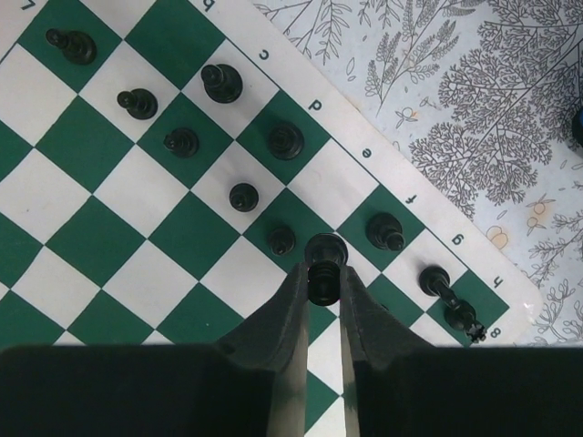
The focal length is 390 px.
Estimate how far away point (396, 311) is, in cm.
23.4
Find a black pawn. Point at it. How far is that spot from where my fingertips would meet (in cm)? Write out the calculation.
Where the fingertips would meet: pixel (327, 272), depth: about 14.9 cm
Black pawn: pixel (74, 43), depth: about 18.9 cm
Forward = object depth - fingertip depth = 18.9 - 14.9 = 4.0 cm
Right of the fingertips: about -12.4 cm
Down from the fingertips: about -10.7 cm
Straight-line distance = sqrt(forward^2 + right^2 + down^2) = sqrt(4.0^2 + (-12.4)^2 + (-10.7)^2) = 16.9 cm
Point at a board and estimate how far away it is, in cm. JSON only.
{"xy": [104, 250], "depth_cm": 21.6}
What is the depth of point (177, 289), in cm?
22.3
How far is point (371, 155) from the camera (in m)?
0.217
